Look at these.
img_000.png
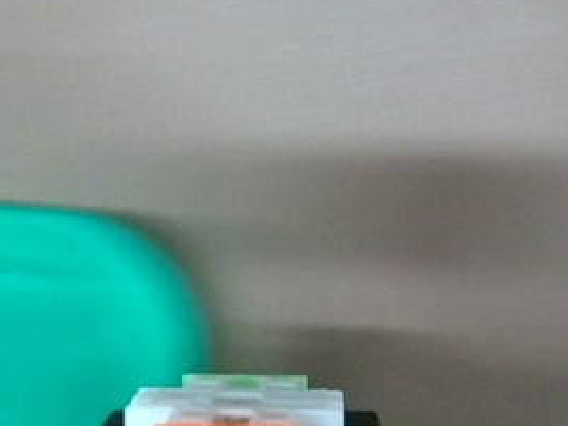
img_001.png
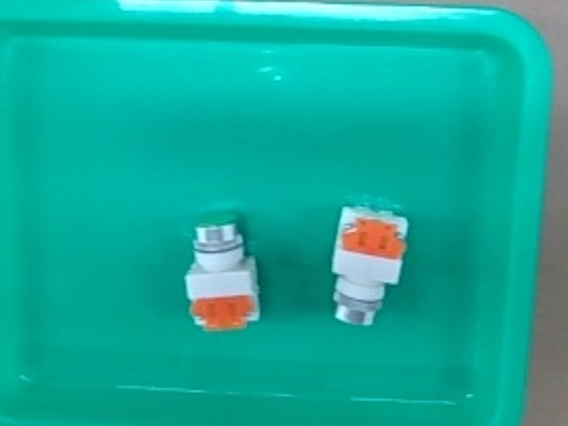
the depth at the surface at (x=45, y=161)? 0.487 metres
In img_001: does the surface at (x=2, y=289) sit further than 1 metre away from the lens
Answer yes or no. no
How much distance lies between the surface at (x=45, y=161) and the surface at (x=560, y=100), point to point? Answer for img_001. 0.302 metres
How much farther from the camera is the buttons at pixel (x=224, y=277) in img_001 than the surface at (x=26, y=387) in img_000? 0.218 metres
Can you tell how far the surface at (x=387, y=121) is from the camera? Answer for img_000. 0.222 metres
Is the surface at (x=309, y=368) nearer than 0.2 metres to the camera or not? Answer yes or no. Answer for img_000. no
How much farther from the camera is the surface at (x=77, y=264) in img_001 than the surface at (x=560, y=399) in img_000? 0.277 metres
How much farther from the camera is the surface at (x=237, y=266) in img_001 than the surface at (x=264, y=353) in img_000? 0.235 metres
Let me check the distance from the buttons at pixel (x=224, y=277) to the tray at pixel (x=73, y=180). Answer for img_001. 0.110 metres
